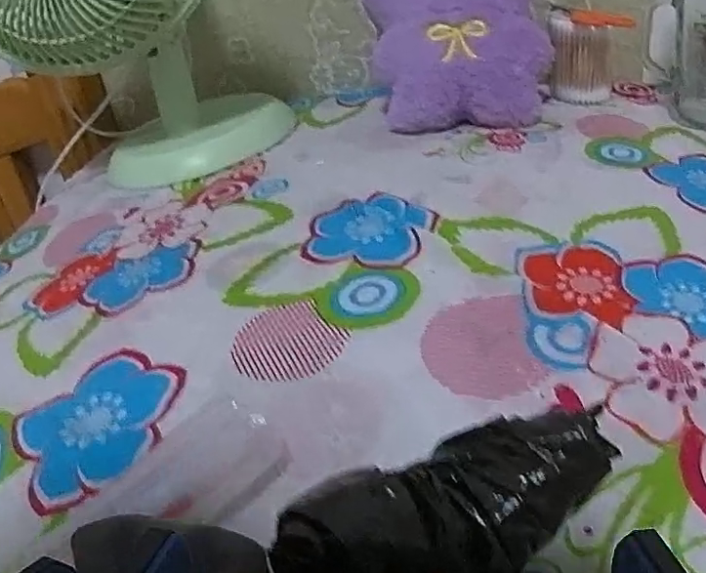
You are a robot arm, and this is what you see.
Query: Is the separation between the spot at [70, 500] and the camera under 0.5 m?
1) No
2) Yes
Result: 2
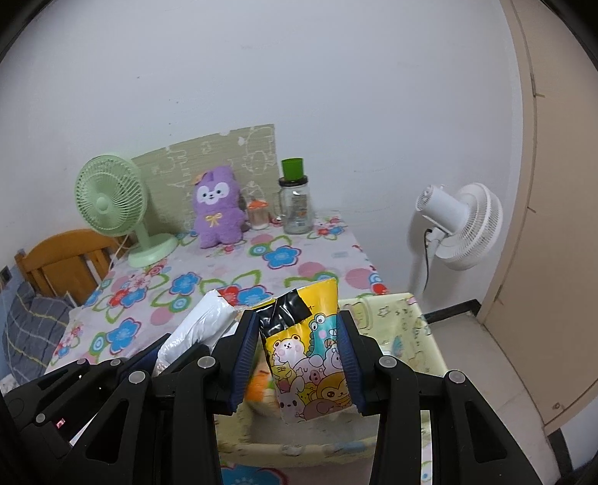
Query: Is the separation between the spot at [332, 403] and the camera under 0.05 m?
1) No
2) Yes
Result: 1
